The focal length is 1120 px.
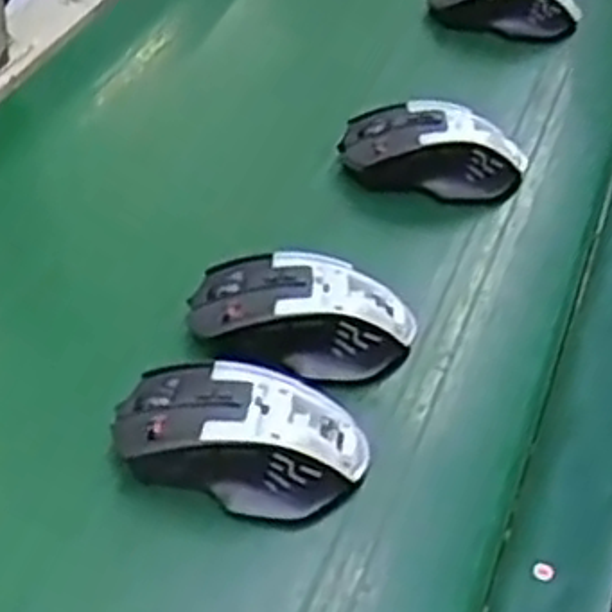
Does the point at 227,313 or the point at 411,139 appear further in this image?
the point at 411,139

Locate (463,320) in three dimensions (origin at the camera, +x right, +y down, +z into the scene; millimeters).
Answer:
(86, 8, 618)

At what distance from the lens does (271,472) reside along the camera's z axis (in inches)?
19.81

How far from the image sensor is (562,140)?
74.9cm

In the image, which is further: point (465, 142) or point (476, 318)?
point (465, 142)

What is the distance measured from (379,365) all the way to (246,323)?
7.2cm

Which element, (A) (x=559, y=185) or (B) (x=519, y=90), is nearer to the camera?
(A) (x=559, y=185)

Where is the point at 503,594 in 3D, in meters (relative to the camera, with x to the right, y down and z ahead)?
(0.085, 0.124, 0.488)

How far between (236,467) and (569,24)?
1.710ft

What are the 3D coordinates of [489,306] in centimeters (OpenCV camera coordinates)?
(10.3, 0.0, 63.4)

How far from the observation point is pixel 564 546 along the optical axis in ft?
1.669

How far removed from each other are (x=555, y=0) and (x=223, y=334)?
45.5 centimetres

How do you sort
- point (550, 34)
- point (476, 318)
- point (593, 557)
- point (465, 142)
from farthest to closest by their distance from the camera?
point (550, 34) > point (465, 142) > point (476, 318) > point (593, 557)

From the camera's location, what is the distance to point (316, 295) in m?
0.571

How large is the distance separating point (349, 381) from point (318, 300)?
0.145 feet

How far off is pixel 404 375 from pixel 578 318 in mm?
113

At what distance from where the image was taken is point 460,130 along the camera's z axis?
2.278 ft

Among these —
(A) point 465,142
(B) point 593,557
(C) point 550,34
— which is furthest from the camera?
(C) point 550,34

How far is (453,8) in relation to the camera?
2.818 ft

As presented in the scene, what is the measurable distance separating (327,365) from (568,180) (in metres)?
0.251

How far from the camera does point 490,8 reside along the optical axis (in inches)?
33.47

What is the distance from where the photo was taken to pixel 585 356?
23.93 inches

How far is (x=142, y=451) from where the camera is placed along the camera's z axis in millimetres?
506
